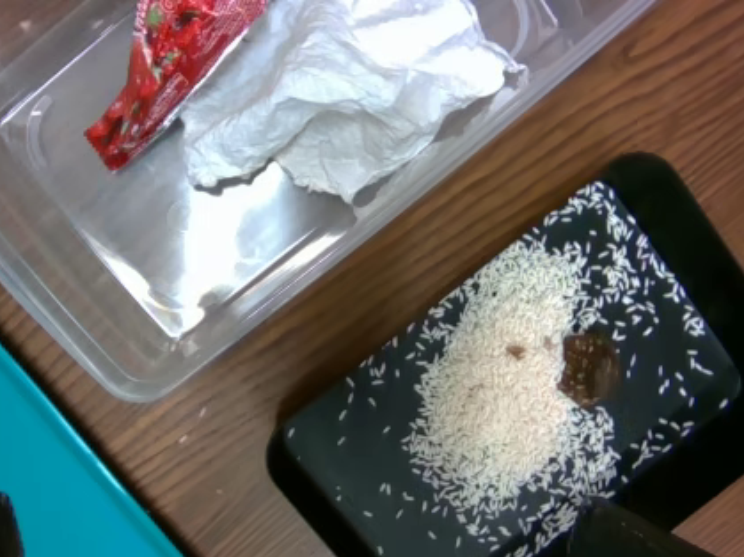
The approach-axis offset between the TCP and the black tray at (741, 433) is 0.21 m.
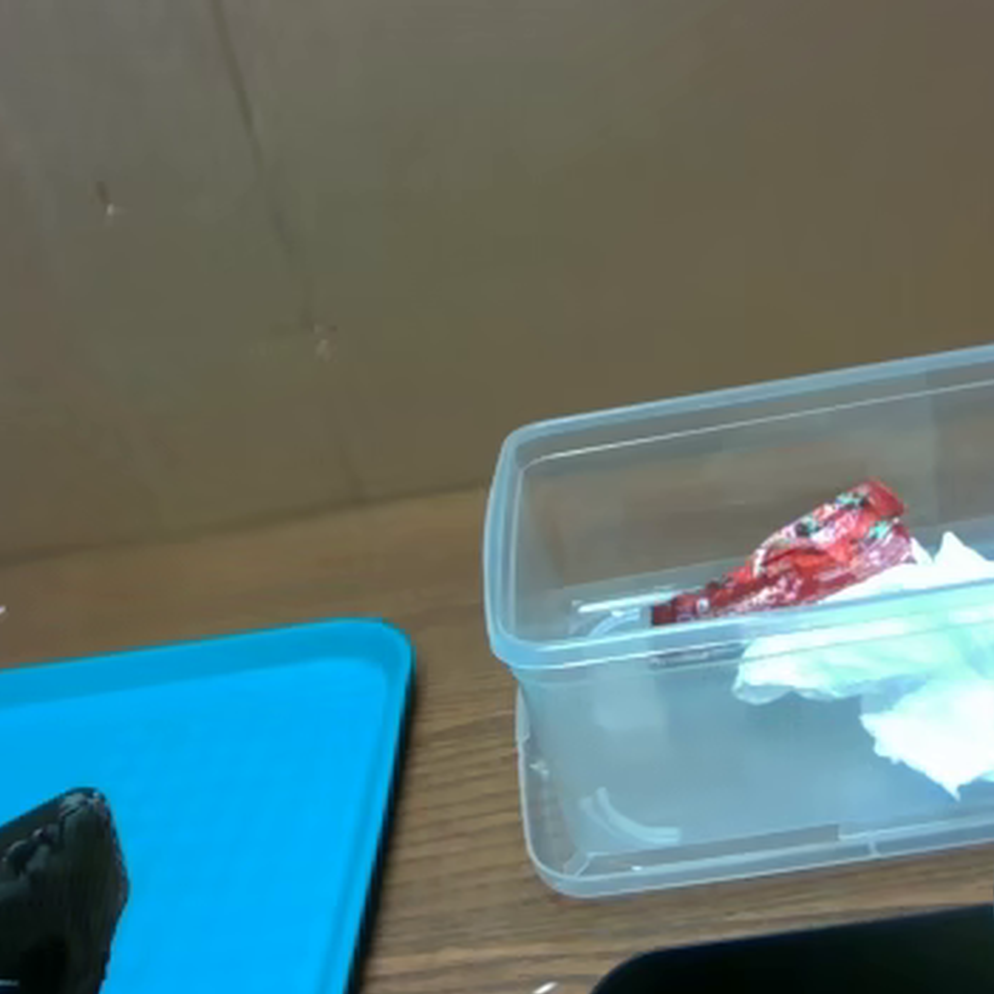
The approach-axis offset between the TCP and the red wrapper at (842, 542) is 0.30 m.
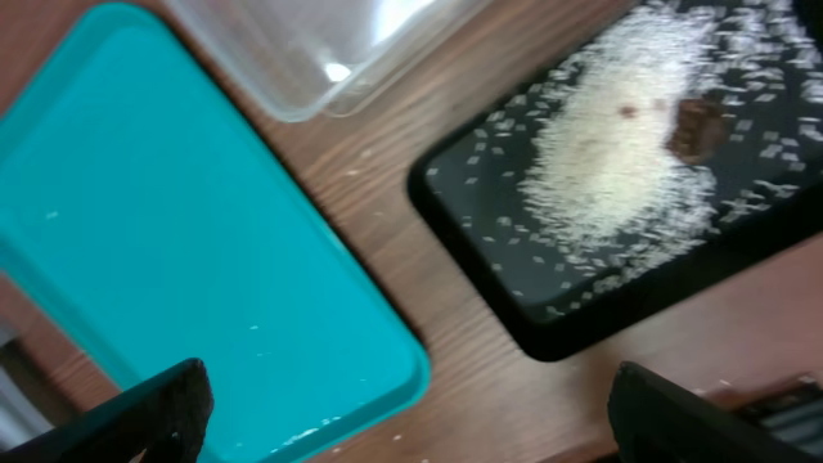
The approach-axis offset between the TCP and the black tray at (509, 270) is 0.22 m.
